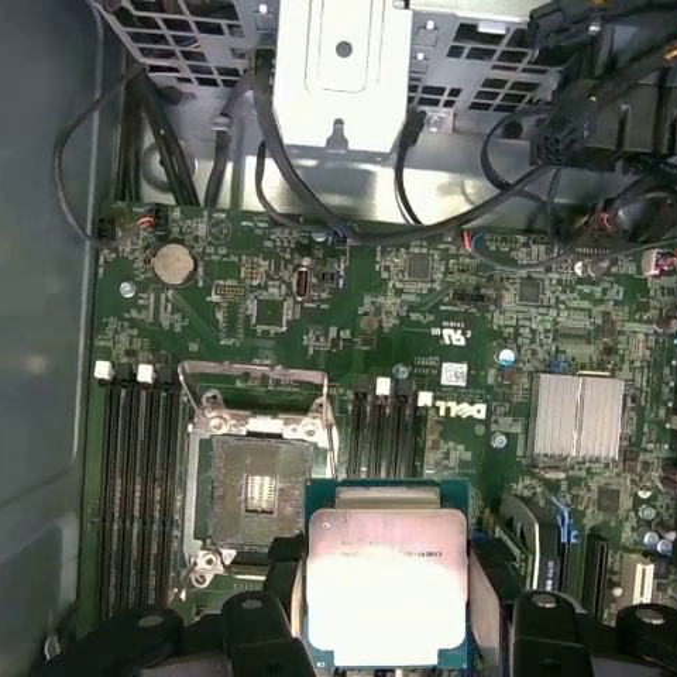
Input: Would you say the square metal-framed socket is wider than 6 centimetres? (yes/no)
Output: Yes.
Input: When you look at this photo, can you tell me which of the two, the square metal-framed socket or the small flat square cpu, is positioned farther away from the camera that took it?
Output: Out of the square metal-framed socket and the small flat square cpu, the one further from the camera is the square metal-framed socket.
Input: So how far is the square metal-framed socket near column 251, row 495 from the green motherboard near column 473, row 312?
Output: A straight line from the square metal-framed socket to the green motherboard would be 14.9 centimetres long.
